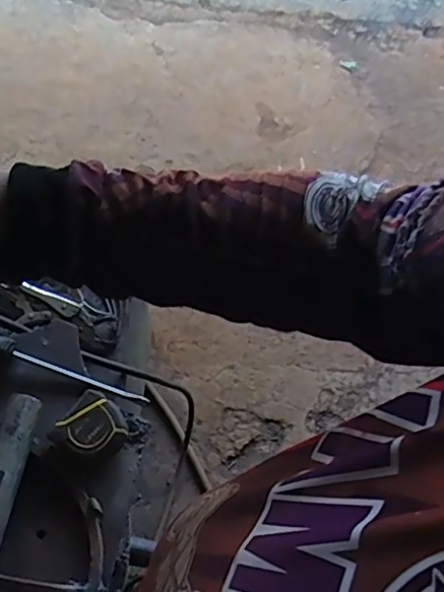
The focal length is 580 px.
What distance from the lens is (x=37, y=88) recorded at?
200.2 centimetres

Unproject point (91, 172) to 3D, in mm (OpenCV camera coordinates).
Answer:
(-80, -74, 357)

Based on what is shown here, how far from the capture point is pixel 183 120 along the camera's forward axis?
1.932 m

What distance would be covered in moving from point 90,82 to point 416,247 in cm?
191.9

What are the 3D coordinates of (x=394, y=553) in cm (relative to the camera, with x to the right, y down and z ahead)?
(7.0, 10.5, 23.4)

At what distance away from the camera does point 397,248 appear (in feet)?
1.066

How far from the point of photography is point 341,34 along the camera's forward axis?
229.7cm

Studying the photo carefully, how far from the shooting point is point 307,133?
1.916 m

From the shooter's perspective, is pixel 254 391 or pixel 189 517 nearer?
pixel 189 517

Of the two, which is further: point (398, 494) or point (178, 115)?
point (178, 115)

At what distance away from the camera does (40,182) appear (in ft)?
1.138

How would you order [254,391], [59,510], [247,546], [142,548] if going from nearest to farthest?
[247,546] < [59,510] < [142,548] < [254,391]

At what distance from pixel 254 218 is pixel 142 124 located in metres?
1.675

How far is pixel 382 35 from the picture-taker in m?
2.338

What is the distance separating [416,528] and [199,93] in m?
1.992

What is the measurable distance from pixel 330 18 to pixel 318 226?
7.447ft

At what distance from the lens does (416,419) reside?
28.4 centimetres

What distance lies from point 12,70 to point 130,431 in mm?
1870

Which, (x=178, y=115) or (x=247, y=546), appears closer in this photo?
(x=247, y=546)

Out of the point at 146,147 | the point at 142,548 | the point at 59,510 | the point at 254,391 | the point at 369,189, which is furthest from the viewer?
the point at 146,147

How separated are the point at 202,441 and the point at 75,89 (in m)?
1.296

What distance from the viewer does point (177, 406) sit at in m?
1.382

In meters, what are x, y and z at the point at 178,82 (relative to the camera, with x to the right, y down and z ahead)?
(-0.154, -0.718, 2.046)
